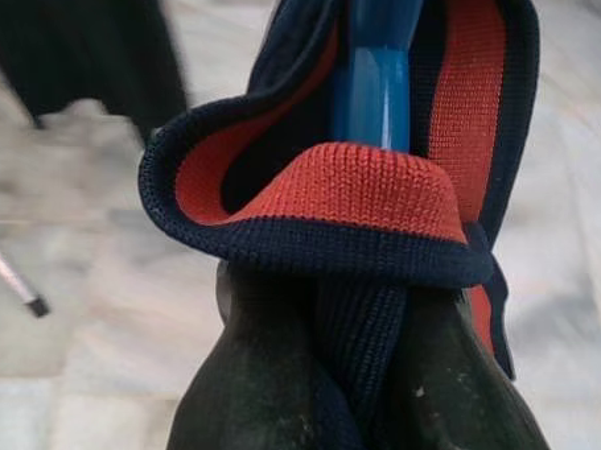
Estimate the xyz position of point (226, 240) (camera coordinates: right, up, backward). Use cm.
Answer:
(-0.9, -0.2, -6.5)

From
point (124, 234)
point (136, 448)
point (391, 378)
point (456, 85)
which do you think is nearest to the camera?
point (391, 378)

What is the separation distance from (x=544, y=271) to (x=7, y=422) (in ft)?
2.988

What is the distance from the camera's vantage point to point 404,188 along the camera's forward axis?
6.5 centimetres

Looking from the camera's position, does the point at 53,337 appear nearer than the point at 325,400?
No

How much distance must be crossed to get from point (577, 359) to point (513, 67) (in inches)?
33.49

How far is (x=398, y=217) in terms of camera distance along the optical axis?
0.064m

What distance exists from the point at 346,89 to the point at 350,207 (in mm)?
33

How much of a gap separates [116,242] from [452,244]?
0.952 m

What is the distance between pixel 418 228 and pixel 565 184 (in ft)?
3.504

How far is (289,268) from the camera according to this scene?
0.202 feet

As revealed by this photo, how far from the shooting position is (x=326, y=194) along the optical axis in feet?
0.210

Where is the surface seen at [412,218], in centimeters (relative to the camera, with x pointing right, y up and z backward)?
(1.4, 0.1, -6.5)

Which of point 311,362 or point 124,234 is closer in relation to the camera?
point 311,362

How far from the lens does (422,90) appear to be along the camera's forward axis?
4.15 inches

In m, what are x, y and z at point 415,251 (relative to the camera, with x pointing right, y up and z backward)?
(0.014, -0.003, -0.064)

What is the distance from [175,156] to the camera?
82 millimetres

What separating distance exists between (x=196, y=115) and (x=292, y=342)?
0.042 meters

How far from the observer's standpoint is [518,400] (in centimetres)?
6.0

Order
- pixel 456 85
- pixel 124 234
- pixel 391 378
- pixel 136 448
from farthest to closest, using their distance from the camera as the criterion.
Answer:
pixel 124 234, pixel 136 448, pixel 456 85, pixel 391 378

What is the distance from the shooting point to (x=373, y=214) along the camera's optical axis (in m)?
0.063

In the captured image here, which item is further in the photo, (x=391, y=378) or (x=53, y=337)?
(x=53, y=337)

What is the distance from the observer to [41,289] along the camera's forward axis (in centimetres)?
90.6
